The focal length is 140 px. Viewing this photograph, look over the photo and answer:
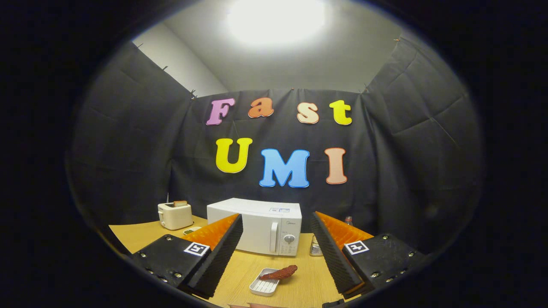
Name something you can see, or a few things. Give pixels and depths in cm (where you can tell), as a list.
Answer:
- small dish (191,230)
- small white tray (262,286)
- ribbed glass shaker (316,247)
- cream toaster (174,215): 55.3 cm
- vertical handle (274,237): 45.4 cm
- white microwave (257,227): 48.2 cm

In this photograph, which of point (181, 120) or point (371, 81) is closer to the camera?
point (371, 81)

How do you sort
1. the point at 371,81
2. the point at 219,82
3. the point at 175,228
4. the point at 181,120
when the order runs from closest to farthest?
the point at 175,228 → the point at 371,81 → the point at 181,120 → the point at 219,82

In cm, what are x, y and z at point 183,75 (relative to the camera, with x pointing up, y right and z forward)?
(139.9, -138.2, 130.7)

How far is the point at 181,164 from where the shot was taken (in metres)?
1.019

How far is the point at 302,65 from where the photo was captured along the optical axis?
5.944ft

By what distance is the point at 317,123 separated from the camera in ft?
3.471

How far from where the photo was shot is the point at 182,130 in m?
1.107

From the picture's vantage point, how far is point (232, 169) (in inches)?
39.47

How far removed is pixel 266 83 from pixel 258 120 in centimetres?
179.6

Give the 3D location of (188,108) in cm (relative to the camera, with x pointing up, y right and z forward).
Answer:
(61.9, -96.5, 118.1)

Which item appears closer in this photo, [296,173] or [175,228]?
[175,228]

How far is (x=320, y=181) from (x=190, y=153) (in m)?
1.082

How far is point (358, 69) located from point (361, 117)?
63.62 inches

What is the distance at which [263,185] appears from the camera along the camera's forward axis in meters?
0.955

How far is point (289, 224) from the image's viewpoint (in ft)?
1.529

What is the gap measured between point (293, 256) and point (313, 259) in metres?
0.090

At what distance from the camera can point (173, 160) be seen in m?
1.022
